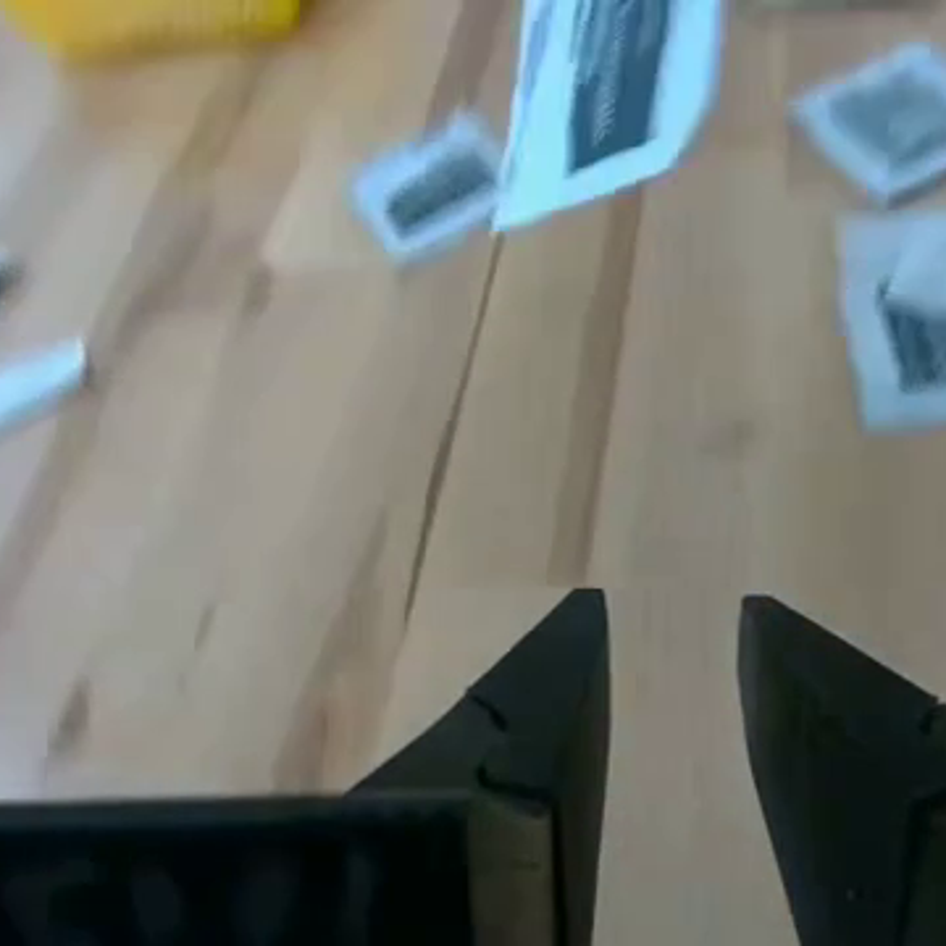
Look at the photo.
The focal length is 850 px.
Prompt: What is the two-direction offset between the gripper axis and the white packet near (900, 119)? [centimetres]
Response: 8.2 centimetres to the right, then 7.1 centimetres up

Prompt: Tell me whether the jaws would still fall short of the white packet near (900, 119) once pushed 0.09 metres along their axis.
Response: yes

